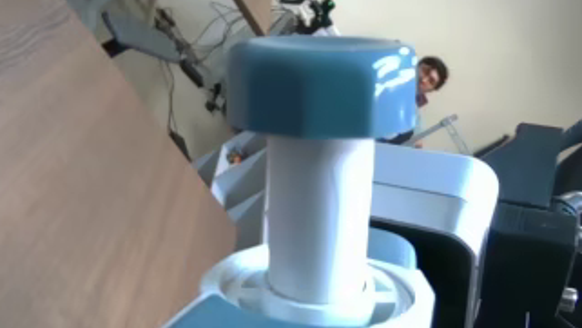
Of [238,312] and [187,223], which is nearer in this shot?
[238,312]

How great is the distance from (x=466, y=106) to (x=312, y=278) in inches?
164.33

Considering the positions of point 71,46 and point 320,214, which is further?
point 71,46

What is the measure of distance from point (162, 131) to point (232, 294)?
83.3cm

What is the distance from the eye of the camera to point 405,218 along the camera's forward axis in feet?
0.38

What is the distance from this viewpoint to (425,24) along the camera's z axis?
384.9cm

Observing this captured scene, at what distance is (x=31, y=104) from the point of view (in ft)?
2.02

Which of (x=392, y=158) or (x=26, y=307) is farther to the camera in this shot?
(x=26, y=307)

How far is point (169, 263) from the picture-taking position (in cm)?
71.0

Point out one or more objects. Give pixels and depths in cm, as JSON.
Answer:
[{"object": "pipette", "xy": [300, 241], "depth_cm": 7.0}]

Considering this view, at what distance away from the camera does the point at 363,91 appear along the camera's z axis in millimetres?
66

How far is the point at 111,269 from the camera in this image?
591mm

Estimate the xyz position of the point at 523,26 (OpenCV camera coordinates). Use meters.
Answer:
(1.511, -0.891, 3.906)

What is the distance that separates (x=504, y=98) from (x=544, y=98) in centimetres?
28.7

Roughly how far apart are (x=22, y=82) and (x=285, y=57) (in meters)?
0.62

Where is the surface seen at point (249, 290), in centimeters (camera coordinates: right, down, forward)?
(-0.5, 1.6, 7.5)

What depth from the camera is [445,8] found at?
3823 mm

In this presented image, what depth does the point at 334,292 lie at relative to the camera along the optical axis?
2.79 inches
